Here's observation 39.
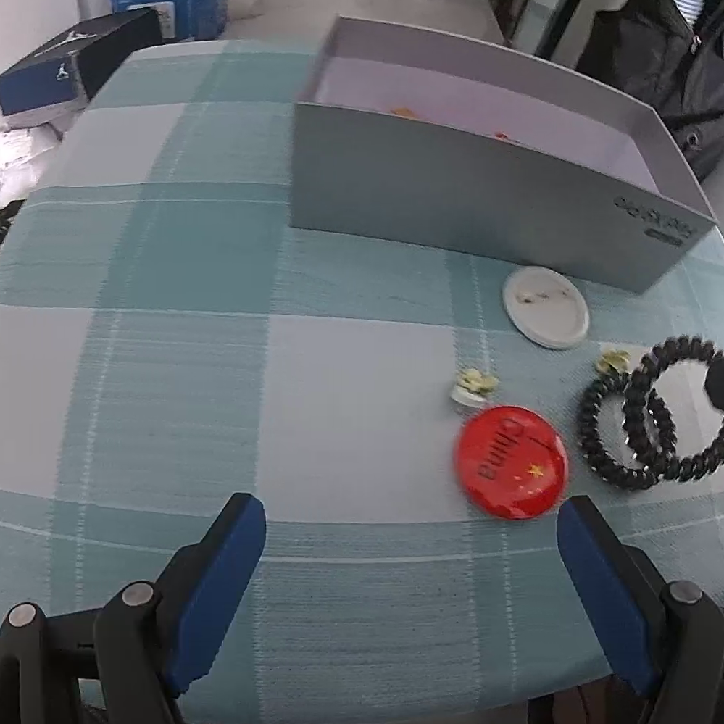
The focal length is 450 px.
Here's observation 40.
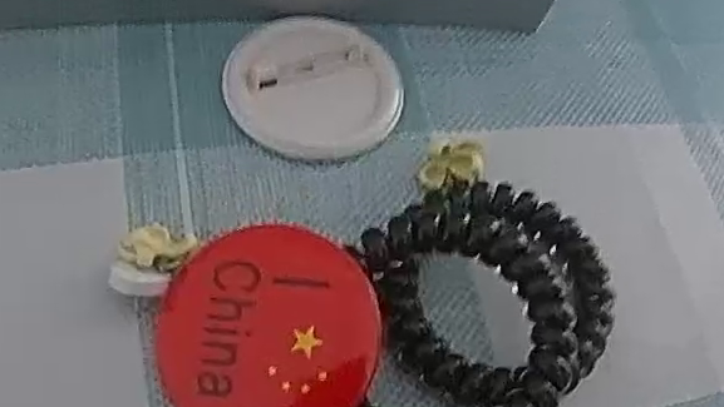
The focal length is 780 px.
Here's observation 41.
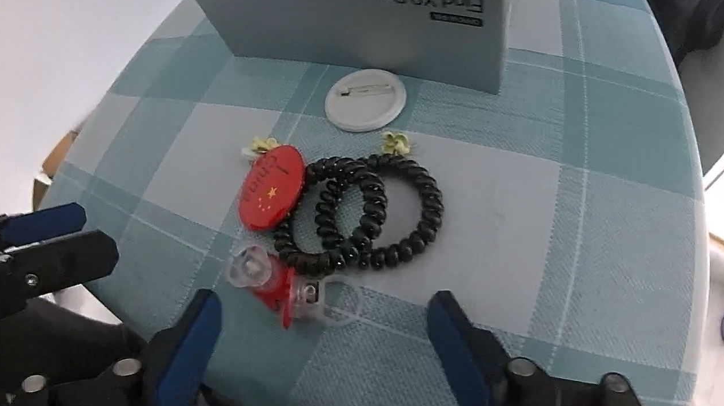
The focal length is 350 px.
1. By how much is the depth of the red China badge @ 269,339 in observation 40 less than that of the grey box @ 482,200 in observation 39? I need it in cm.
2.5 centimeters.
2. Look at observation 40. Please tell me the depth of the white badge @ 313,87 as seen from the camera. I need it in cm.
17.1 centimeters.
